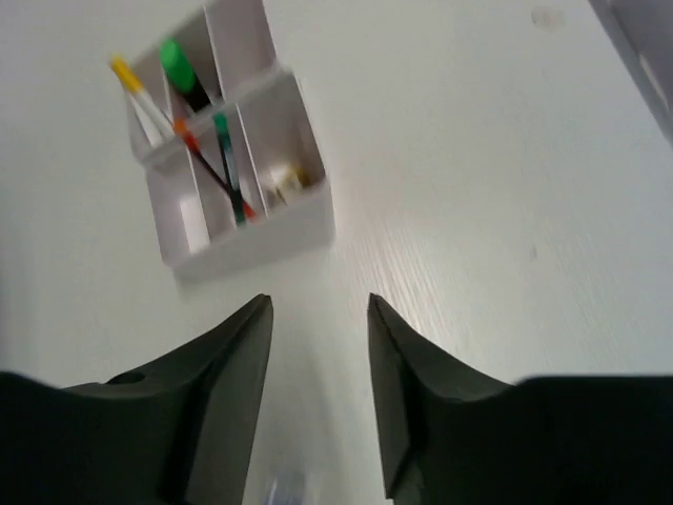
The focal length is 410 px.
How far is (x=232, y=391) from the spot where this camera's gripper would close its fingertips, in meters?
0.056

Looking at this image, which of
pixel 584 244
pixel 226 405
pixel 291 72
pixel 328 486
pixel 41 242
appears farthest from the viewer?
pixel 41 242

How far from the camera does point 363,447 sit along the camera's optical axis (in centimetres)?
35.1

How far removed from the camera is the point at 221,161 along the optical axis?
343 mm

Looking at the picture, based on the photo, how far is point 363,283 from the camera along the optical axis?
385mm

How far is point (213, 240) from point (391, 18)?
0.327 meters

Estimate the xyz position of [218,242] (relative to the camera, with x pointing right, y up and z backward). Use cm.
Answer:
(-8.8, 1.2, -30.6)

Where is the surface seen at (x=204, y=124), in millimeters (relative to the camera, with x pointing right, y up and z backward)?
(-103, 105, -320)

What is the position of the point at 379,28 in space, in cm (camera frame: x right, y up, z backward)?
(4.7, 25.4, -45.2)

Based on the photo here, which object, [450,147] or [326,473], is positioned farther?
[450,147]

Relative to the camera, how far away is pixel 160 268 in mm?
400

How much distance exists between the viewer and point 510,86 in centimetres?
42.5

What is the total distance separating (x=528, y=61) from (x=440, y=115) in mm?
114

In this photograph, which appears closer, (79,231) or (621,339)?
(621,339)

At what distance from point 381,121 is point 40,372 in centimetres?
41.1

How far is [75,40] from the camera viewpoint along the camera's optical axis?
1.557 feet

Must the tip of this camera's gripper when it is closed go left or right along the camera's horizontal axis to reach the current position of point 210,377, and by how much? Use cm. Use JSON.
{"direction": "left", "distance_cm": 1.9}

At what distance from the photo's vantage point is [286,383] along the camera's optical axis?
368 millimetres

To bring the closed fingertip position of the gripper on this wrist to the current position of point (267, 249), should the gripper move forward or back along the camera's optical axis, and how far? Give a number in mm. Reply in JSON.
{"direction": "forward", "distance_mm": 210}

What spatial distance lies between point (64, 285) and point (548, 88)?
0.528 meters

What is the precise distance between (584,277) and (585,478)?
40.2cm

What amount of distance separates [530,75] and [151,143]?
390mm

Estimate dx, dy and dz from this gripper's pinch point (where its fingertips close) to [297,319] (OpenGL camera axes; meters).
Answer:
(-0.030, -0.039, -0.231)

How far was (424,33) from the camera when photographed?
1.467 ft

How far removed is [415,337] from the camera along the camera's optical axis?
104mm

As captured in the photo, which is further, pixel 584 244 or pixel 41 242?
pixel 41 242

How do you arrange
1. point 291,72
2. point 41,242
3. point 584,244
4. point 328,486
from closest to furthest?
point 291,72 → point 328,486 → point 584,244 → point 41,242
